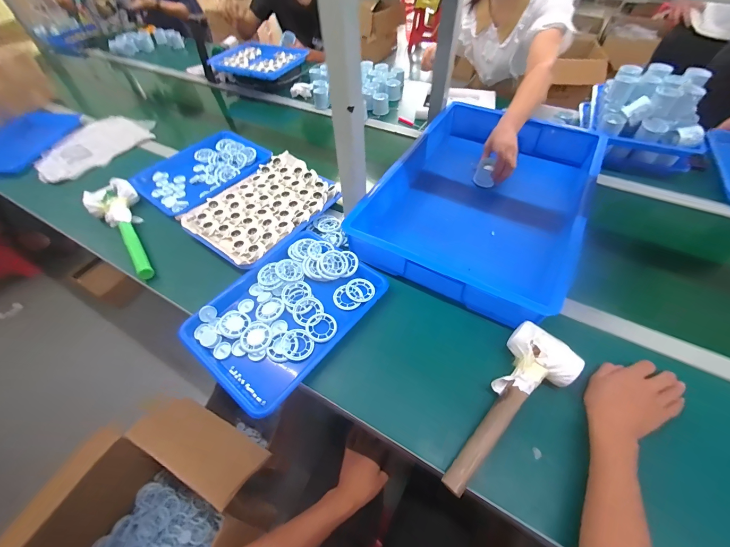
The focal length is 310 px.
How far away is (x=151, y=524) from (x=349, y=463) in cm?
79.4

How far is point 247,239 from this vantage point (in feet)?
2.275

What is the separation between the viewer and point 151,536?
2.966 ft

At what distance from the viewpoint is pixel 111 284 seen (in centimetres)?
154.6

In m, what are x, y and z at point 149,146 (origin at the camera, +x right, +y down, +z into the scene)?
(-1.074, -0.632, 1.553)

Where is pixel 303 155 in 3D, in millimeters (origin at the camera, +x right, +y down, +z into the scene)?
(-346, -661, 1742)

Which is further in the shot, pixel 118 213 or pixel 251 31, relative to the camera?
pixel 251 31

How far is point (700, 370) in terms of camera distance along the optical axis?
25.46 inches

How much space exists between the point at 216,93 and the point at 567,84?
215.8 cm

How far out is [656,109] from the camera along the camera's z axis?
78.2 centimetres

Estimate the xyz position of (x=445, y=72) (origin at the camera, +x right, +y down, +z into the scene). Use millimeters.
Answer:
(209, -522, 809)

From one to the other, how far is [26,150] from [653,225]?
249.6 cm

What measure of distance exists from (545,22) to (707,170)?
23.30 inches

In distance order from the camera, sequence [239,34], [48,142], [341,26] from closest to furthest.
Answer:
[341,26] < [48,142] < [239,34]

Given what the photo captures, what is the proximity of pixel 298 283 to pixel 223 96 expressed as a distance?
117.3 centimetres

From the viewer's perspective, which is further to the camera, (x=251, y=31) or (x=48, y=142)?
(x=251, y=31)

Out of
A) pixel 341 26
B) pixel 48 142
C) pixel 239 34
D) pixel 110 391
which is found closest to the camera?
pixel 341 26

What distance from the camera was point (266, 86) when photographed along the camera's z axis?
130.7 cm

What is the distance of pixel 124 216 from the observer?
0.777m

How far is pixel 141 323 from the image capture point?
1772mm

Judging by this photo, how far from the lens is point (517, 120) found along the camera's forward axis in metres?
0.778

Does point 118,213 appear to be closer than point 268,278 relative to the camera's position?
No

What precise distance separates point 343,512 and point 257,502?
0.567 meters
